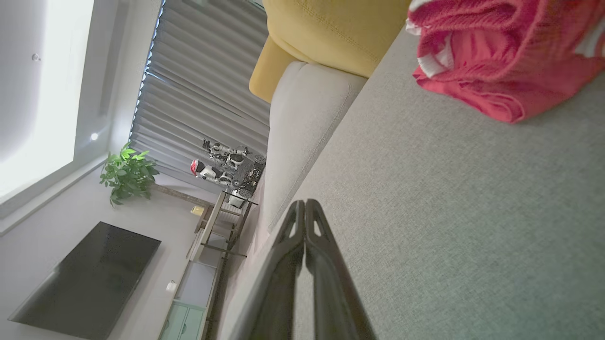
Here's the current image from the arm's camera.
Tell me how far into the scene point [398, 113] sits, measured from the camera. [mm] 258 mm from the camera.
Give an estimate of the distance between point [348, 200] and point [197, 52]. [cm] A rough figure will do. 386 cm
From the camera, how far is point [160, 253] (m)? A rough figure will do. Its depth is about 2.81 m.
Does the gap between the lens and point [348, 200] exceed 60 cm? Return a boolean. False
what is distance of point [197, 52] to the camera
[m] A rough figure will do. 3.24 m, roughly.
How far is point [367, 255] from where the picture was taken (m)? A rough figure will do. The camera is 0.22 m from point [367, 255].
